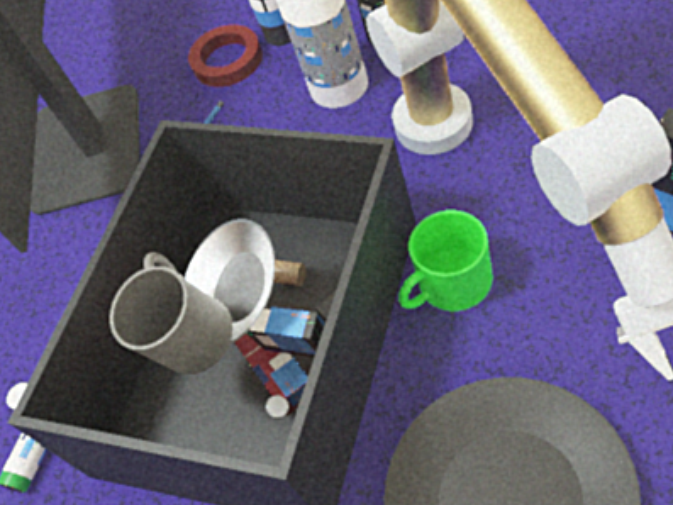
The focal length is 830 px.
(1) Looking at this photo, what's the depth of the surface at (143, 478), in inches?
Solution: ~35.6 inches
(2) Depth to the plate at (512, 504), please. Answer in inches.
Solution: ~33.2 inches
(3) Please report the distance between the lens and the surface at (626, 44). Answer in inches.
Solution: ~45.6 inches
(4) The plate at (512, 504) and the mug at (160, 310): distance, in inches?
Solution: ~16.8 inches
